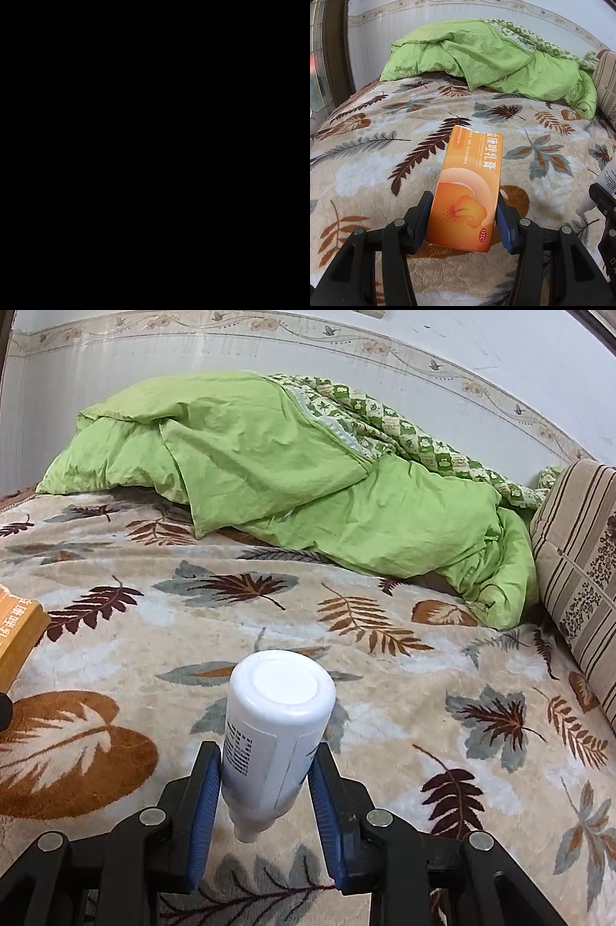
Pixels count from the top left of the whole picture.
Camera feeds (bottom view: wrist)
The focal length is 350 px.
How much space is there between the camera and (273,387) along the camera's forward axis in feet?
2.010

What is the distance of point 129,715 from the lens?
0.213 m

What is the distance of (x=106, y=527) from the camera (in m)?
0.484

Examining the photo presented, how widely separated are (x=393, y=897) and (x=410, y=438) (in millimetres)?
850

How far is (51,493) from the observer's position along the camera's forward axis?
57.0 centimetres

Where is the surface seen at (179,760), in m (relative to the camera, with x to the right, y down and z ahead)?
(-0.081, 0.090, 0.195)

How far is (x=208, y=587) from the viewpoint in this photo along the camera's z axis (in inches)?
15.74

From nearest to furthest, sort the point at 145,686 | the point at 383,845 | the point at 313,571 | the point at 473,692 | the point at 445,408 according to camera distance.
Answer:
the point at 383,845 → the point at 145,686 → the point at 473,692 → the point at 313,571 → the point at 445,408

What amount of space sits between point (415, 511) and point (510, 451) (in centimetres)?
58.3

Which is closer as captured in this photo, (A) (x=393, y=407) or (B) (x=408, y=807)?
(B) (x=408, y=807)

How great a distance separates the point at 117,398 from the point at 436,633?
837 millimetres

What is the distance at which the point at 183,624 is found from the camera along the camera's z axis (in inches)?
12.89

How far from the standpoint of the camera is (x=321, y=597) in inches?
18.43

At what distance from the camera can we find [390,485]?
2.082 ft

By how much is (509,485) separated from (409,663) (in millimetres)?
607

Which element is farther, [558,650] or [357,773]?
[558,650]

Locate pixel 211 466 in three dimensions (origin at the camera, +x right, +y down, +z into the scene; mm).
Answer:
(-153, -259, 527)
